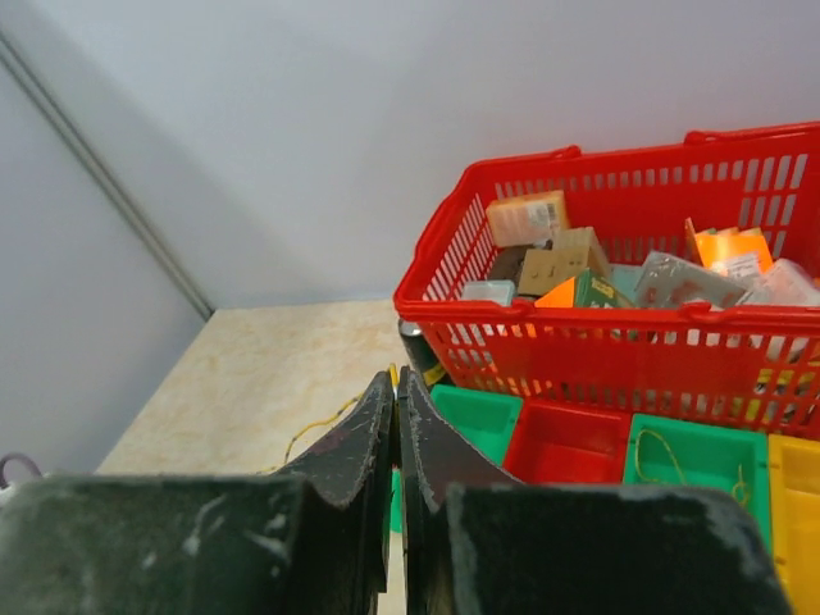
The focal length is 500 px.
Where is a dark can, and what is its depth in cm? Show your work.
Location: (426, 361)
Endpoints: (399, 319), (438, 382)
Span in pixels = sqrt((438 - 399)^2 + (382 - 319)^2) = 74 px
Actual span: about 10.2 cm
Depth = focal length * actual span / span in pixels = 500 * 10.2 / 74 = 68.9 cm
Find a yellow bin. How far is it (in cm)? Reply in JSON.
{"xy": [792, 455], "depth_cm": 47.1}
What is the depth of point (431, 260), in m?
0.61
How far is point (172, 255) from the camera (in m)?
1.07
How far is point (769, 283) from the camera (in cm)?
51.5
